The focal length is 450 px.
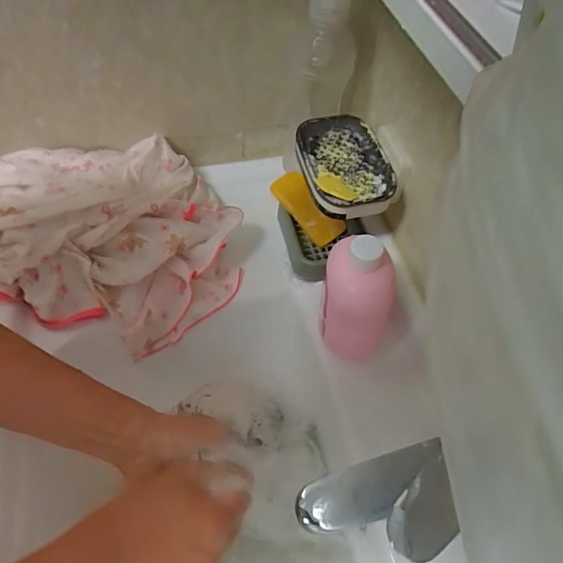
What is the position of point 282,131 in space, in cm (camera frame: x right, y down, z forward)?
(0.2, -19.6, 59.5)

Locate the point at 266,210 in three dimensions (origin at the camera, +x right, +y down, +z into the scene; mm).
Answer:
(-19, -92, 587)

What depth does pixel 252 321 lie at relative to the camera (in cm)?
53.8

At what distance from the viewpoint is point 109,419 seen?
15.09 inches

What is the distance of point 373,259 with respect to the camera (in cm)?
39.3

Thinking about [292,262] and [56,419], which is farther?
[292,262]

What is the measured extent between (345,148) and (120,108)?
25.7 cm

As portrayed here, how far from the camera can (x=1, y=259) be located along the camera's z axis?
453 mm

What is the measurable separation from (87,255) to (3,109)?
0.580 ft

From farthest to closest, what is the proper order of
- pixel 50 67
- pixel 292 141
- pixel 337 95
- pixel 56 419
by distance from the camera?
pixel 292 141 > pixel 337 95 > pixel 50 67 > pixel 56 419

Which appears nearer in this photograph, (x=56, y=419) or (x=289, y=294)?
(x=56, y=419)

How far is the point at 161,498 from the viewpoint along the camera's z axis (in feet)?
1.183

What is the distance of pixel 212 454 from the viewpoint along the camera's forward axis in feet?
1.312

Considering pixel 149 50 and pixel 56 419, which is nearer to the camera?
pixel 56 419

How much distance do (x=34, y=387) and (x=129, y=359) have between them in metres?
0.164

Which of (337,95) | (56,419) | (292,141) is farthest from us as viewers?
(292,141)

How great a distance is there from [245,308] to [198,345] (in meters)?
0.069

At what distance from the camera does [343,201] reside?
18.02 inches

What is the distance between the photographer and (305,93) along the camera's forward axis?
521 millimetres

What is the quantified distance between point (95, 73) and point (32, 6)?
8.0 cm

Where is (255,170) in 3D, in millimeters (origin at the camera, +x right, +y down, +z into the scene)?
(-35, -149, 611)

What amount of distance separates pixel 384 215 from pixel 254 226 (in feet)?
0.536

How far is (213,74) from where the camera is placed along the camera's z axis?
0.511 m
